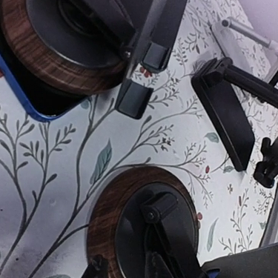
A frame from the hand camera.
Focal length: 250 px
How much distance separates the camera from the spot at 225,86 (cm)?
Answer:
Maybe 26.2 centimetres.
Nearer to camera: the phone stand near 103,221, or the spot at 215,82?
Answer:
The phone stand near 103,221 is the nearer one.
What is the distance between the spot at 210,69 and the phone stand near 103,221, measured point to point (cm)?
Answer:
They're about 17.6 centimetres apart.
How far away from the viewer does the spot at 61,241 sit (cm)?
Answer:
Roughly 11.3 centimetres.
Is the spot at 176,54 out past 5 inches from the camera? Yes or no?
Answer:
Yes.
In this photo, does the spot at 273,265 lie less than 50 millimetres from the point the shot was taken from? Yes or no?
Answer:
No.
